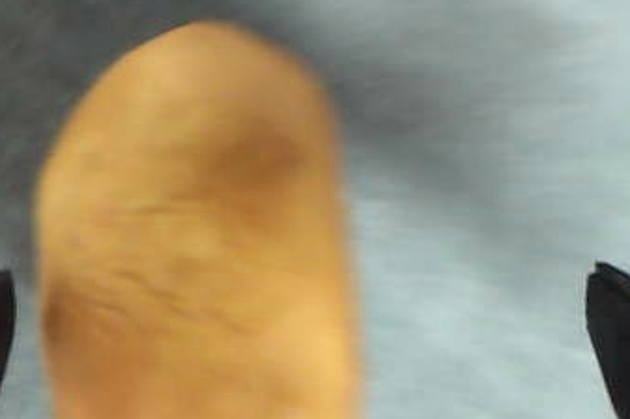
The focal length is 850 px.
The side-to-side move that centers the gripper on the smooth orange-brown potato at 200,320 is 1.6 cm to the left.
